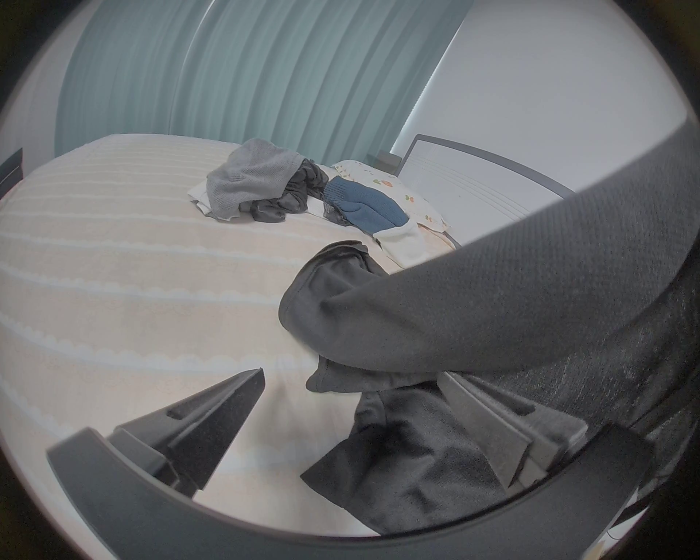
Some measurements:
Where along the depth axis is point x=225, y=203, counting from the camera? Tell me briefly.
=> Close to 10.0 inches.
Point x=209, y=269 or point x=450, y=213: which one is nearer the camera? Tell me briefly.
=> Point x=209, y=269.
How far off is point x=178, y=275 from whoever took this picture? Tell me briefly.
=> Somewhere near 6.7 inches.
